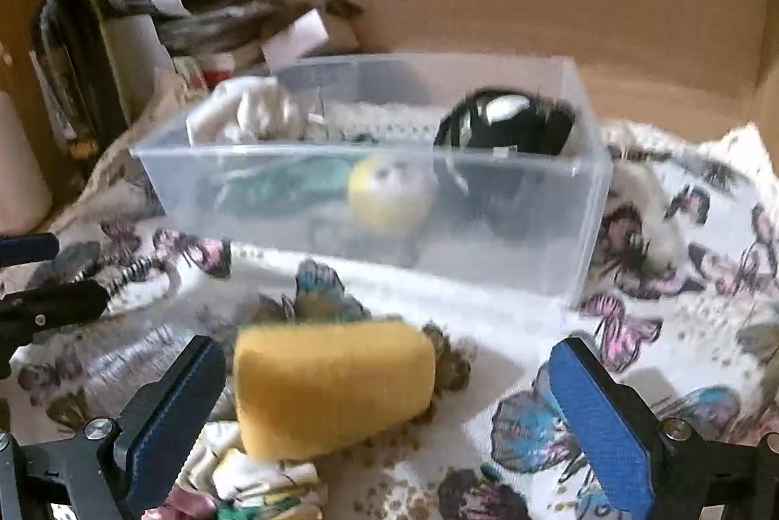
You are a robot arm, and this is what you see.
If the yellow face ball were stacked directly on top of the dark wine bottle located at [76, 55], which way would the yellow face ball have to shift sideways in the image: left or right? Left
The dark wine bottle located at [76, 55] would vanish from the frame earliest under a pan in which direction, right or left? Right
